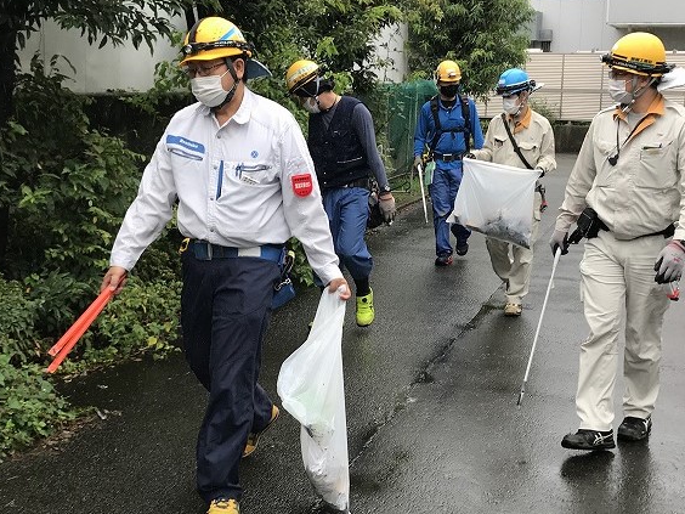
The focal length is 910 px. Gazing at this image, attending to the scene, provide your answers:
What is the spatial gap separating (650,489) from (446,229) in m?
5.25

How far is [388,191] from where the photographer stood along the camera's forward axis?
22.6 feet

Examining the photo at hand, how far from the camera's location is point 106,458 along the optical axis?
455cm

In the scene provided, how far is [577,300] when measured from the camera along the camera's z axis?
26.8ft

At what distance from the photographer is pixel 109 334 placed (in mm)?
6090

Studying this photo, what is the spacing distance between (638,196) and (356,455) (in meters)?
1.95

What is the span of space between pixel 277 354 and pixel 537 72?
74.9ft

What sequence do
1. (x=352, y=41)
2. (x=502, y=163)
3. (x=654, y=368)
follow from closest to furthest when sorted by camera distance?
(x=654, y=368) → (x=502, y=163) → (x=352, y=41)

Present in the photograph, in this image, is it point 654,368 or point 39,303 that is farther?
point 39,303

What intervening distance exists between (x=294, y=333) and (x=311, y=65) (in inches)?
78.6

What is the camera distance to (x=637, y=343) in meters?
4.82

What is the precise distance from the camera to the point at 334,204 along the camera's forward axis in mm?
6817

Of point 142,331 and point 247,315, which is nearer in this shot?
point 247,315

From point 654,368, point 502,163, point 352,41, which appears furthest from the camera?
point 352,41

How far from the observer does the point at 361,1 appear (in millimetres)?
11682

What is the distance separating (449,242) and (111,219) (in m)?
4.43

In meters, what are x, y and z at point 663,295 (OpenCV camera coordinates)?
(1.65, 0.20, 4.66)

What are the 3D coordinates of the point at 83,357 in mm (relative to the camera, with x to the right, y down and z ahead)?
(-1688, 656, 5921)

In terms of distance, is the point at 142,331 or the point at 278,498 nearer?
the point at 278,498

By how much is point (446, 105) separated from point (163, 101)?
2.82 metres

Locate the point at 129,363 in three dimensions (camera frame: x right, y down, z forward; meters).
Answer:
(-1.39, 0.70, 5.94)

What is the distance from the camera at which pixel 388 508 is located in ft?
13.3

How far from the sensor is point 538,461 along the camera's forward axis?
4.61 m
